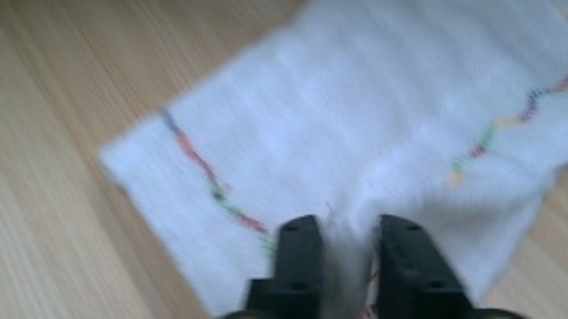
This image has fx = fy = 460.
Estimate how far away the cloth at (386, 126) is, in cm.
20.5
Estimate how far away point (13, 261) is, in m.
0.15
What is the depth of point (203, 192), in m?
0.17
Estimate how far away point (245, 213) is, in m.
0.17
